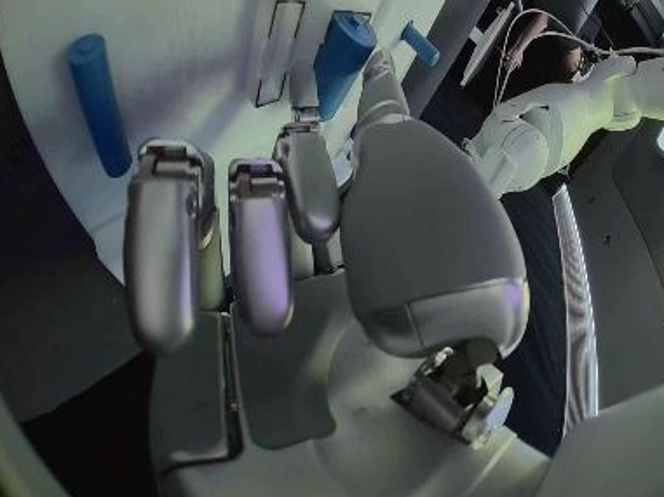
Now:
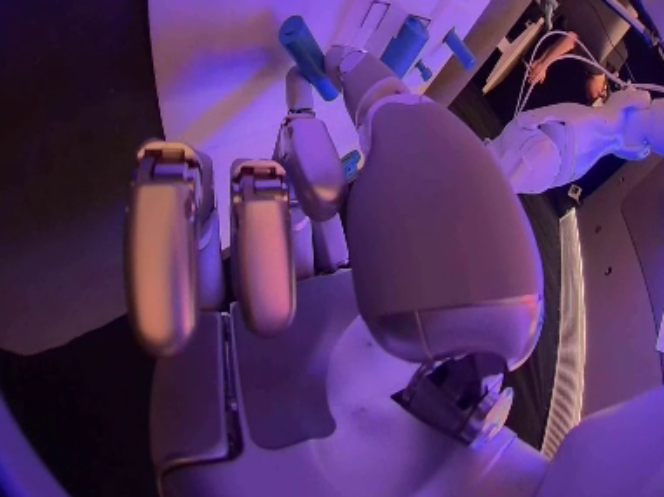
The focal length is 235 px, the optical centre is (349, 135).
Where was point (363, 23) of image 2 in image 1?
[274, 29]
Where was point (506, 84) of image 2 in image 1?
[483, 74]
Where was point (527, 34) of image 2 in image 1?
[499, 20]
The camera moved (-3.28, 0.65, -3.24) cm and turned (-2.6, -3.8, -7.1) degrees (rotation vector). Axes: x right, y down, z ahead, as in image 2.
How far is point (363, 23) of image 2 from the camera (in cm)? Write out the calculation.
Match in image 1: (274, 29)
Lens distortion: too large to triangulate
Depth by eye ≈ 14.3 cm
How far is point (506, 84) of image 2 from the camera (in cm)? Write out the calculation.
Match in image 1: (483, 74)
Lens distortion: too large to triangulate
Depth by eye ≈ 198.6 cm
